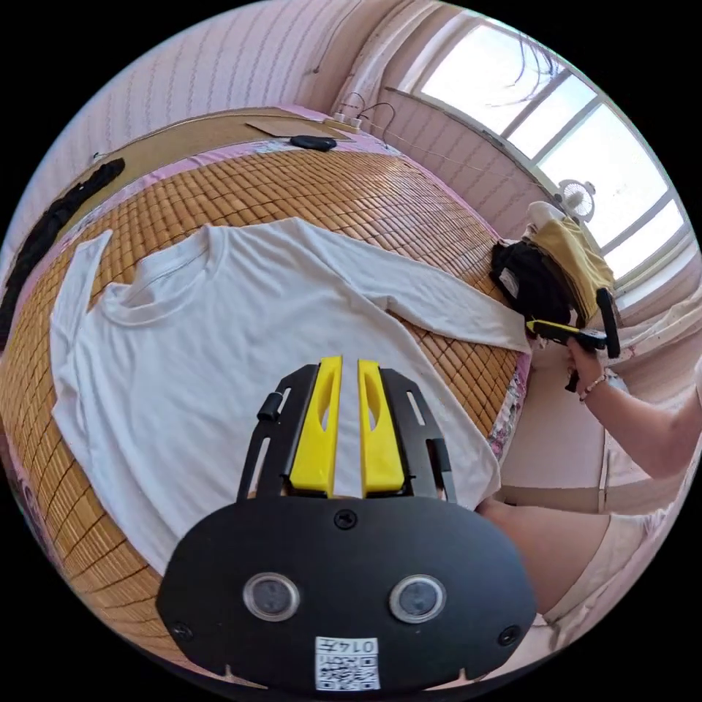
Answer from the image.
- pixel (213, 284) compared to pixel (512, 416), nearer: pixel (213, 284)
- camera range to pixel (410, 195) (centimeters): 50.4
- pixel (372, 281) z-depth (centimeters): 31.2
